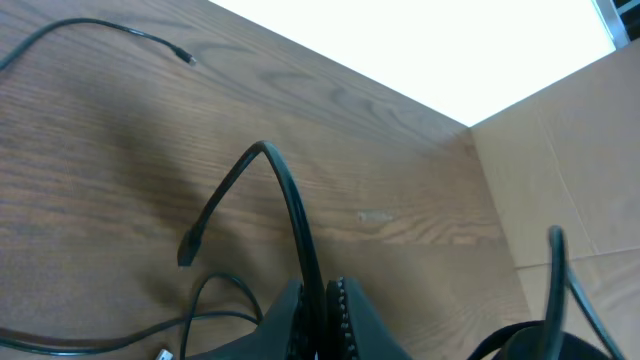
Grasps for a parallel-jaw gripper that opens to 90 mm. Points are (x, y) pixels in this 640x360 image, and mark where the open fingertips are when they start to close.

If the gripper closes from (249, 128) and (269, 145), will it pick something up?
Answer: No

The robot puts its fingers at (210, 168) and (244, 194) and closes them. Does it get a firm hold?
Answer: Yes

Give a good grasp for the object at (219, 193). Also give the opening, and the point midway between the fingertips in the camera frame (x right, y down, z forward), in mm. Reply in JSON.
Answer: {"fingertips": [[215, 173], [238, 191]], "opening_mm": 33, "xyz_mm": [-110, 2, 376]}

